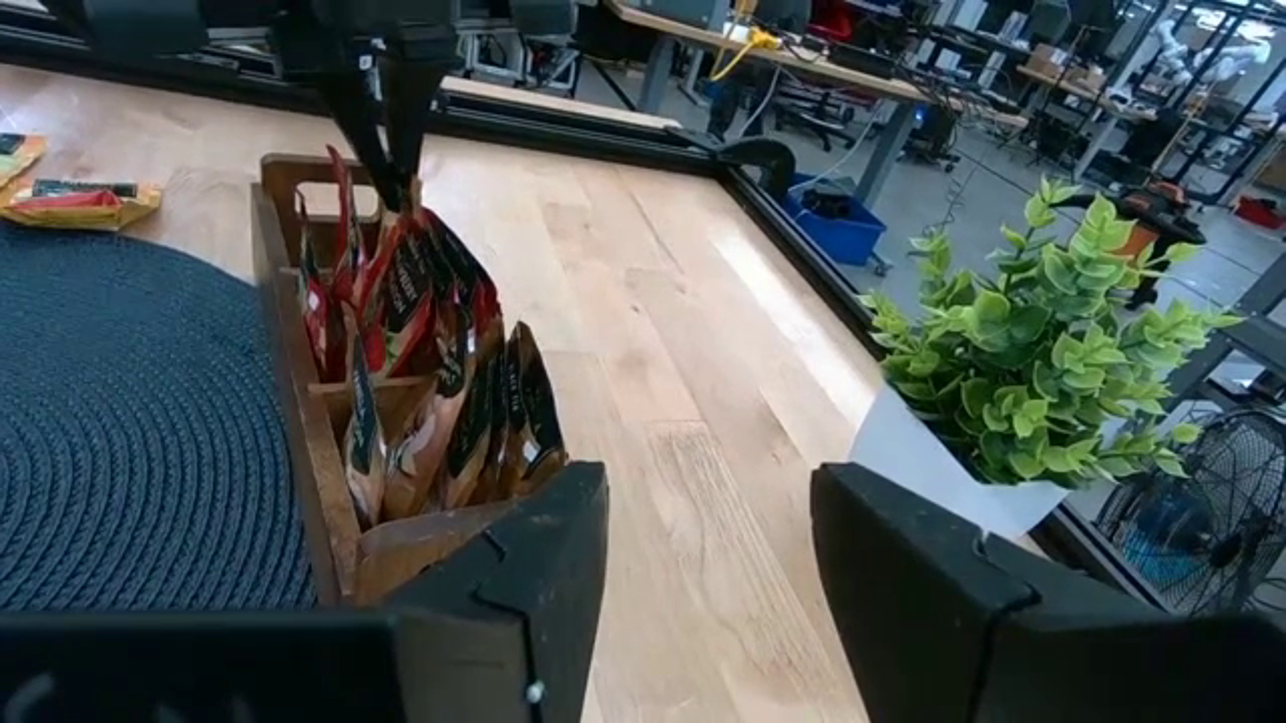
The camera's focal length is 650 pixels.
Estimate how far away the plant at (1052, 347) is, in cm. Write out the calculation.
Physical size: about 12.8 cm
Opposite edges: (930, 235), (1180, 465)
Apparent size = sqrt((1180 - 930)^2 + (465 - 235)^2) = 340 px
Depth = focal length * physical size / apparent size = 650 * 12.8 / 340 = 24.5 cm
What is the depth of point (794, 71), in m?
2.232
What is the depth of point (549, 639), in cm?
6.7
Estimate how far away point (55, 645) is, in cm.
3.4
